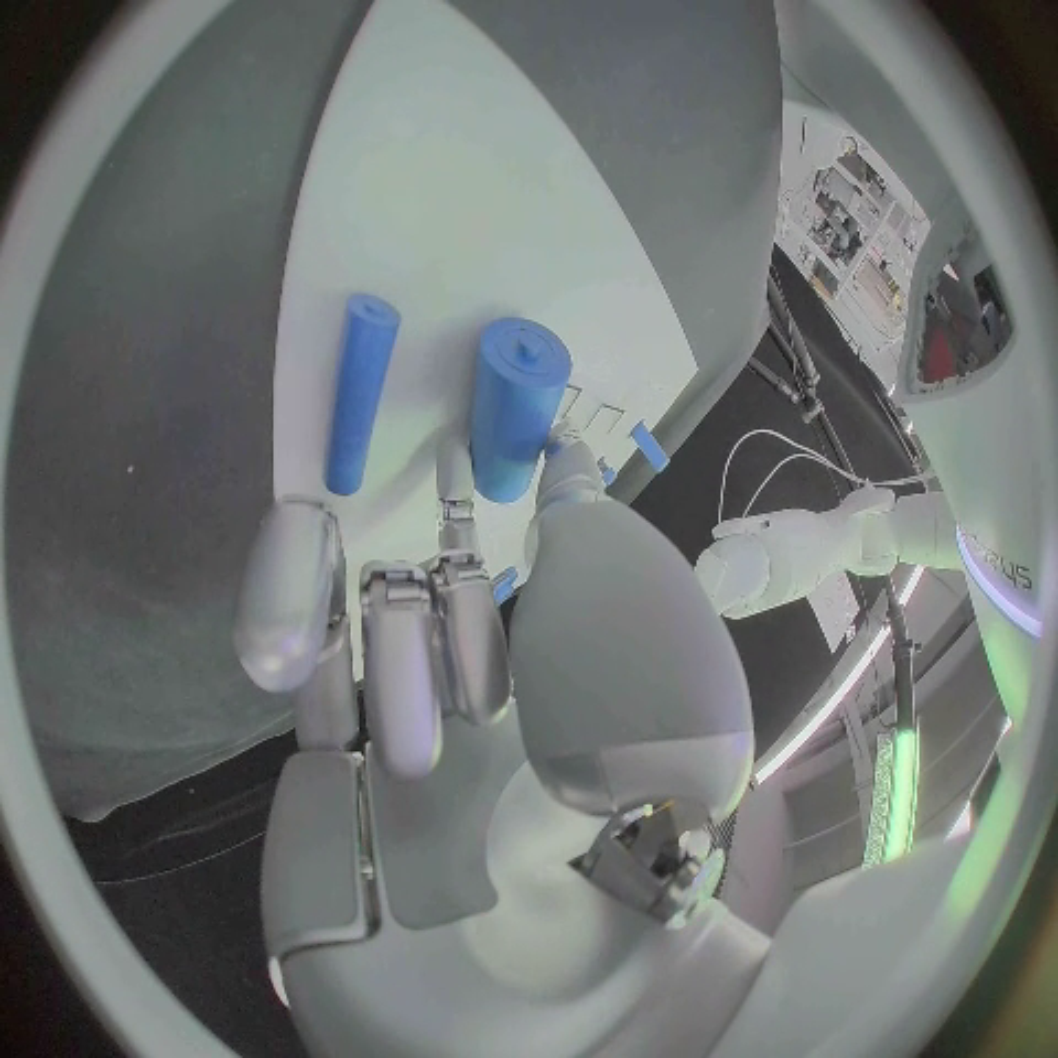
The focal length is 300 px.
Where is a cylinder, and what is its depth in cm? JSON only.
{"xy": [373, 325], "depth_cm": 5.8}
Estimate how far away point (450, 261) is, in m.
0.069
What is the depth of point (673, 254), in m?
0.121
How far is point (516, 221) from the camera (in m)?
0.070
